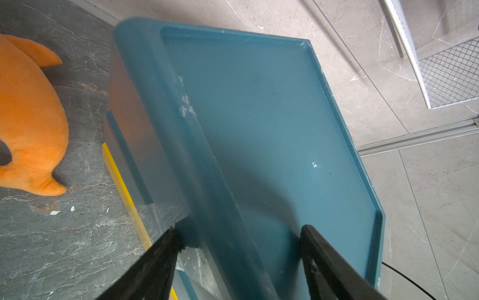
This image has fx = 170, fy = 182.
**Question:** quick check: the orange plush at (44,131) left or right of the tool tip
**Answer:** left

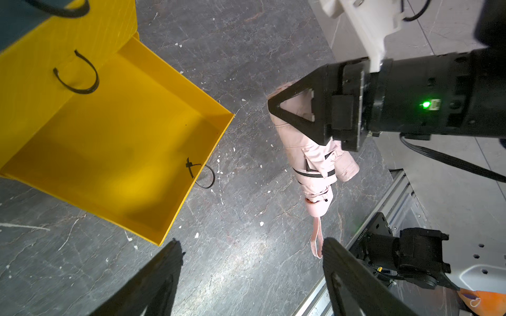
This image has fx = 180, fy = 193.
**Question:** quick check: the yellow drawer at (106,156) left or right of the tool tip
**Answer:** left

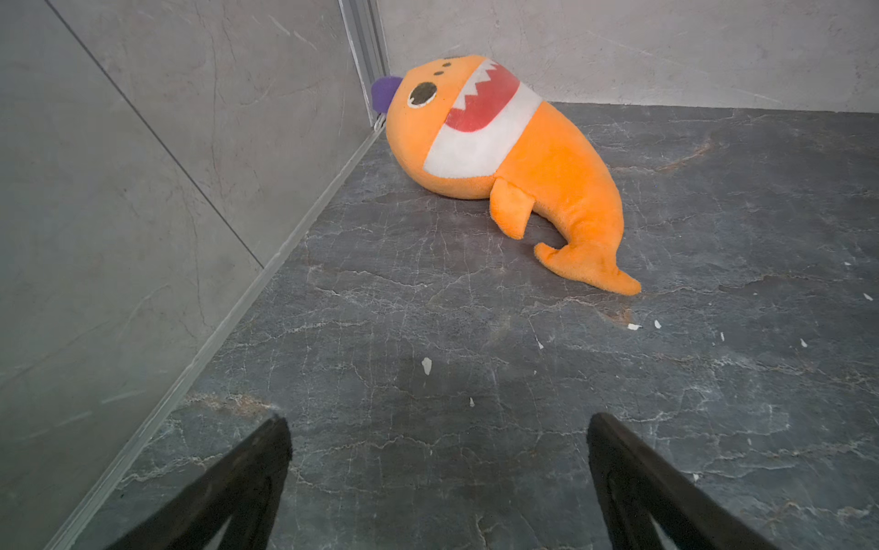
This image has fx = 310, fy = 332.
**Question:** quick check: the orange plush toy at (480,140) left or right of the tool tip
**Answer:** right

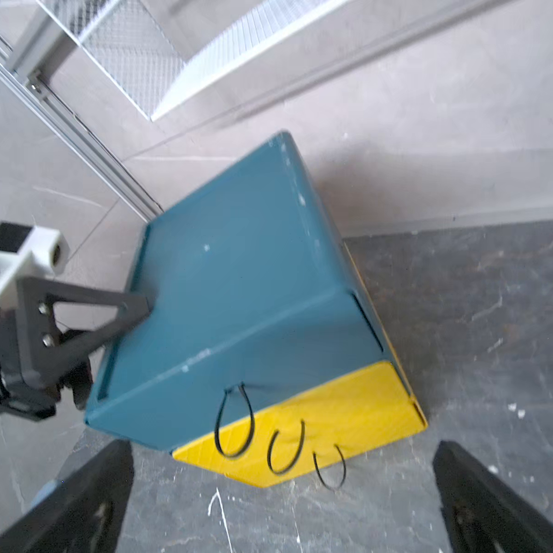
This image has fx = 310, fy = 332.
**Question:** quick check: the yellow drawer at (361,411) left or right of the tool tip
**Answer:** right

